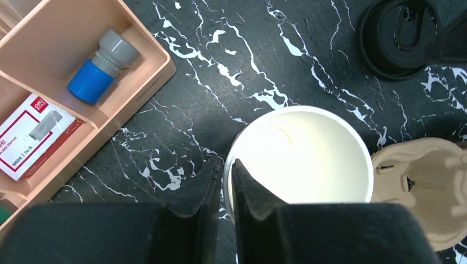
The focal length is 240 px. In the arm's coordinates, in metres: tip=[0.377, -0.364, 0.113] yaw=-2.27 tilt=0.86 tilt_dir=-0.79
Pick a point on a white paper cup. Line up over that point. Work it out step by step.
White paper cup: at (300, 150)
Going straight down, the gripper lands at: (217, 150)
Gap right in the image ≈ 0.063 m
Gap up in the image ≈ 0.003 m
Image right, in the arm's axes = (cos(yaw), sin(yaw)) = (cos(-2.27), sin(-2.27)) = (-0.644, -0.765)
Image up, in the arm's axes = (-sin(yaw), cos(yaw)) = (0.765, -0.644)
Move = gap right × image right + gap up × image up = 0.063 × (-0.644, -0.765) + 0.003 × (0.765, -0.644) = (-0.038, -0.050) m
New position = tip + move = (0.377, -0.364) + (-0.038, -0.050) = (0.339, -0.414) m
Distance to move = √((-0.038)² + (-0.050)²) = 0.063 m
Lined up already (within 0.02 m)? 0.063 ≥ 0.02, so no
